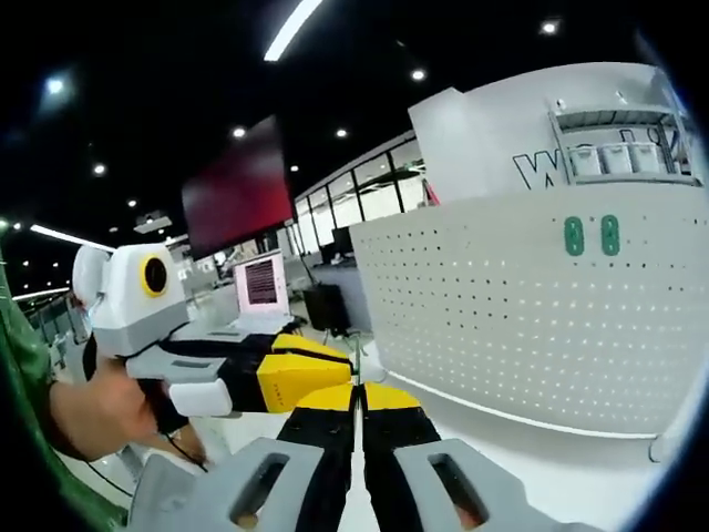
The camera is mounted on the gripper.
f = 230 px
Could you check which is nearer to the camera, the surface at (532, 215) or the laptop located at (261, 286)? surface at (532, 215)
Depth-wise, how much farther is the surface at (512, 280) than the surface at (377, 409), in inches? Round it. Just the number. 7
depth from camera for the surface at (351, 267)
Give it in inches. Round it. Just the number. 97
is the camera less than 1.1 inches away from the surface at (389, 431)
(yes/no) no
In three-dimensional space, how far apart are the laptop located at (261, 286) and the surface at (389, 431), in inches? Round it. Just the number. 34
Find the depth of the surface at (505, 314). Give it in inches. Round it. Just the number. 11
